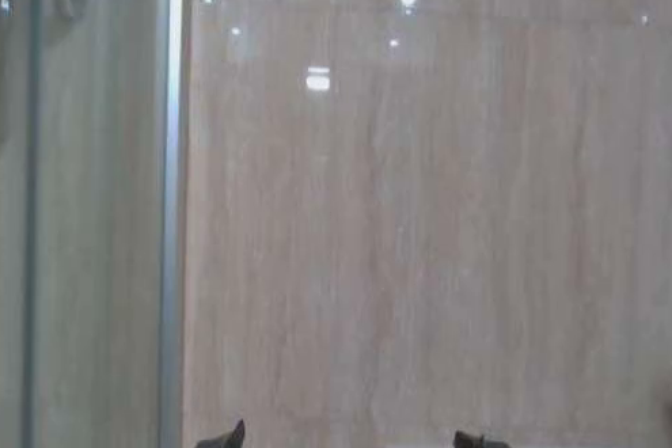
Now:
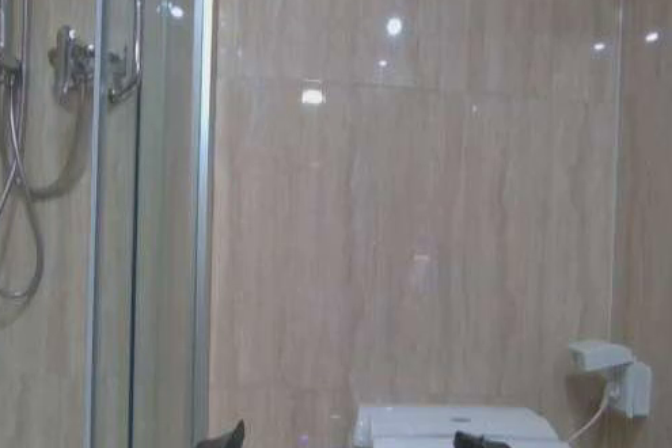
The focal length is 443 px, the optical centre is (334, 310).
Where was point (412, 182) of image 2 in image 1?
[456, 139]
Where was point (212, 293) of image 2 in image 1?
[187, 290]
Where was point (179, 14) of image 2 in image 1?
out of view
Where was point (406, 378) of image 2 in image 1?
[448, 404]
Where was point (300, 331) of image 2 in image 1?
[305, 341]
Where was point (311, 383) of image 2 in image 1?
[320, 411]
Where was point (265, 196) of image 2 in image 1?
[258, 158]
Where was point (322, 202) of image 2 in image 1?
[335, 167]
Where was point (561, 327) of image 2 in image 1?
[659, 337]
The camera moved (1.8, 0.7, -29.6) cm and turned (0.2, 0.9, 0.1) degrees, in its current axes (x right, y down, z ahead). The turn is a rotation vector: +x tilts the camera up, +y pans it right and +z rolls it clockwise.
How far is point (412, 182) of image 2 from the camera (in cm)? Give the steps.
Same point in image 1: (456, 139)
Lens distortion: small, but non-square pixels can throw off triangulation
Depth ≈ 114.2 cm
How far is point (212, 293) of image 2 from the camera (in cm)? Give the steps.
Same point in image 1: (187, 290)
Lens distortion: small
Without the rotation = (187, 290) rotated by (-0.2, -0.9, -0.1) degrees = (179, 292)
Parallax in x = 179 - 212 = -33 px
Pixels from centre = 179 - 334 = -155 px
Depth = (focal length · move right - pixels from centre · move ahead) / parallax = (443 · 1.8 - (-155) · (-29.6)) / (-33) = (797.4 - 4588) / (-33) = -3790.6 / (-33) = 114.9 cm
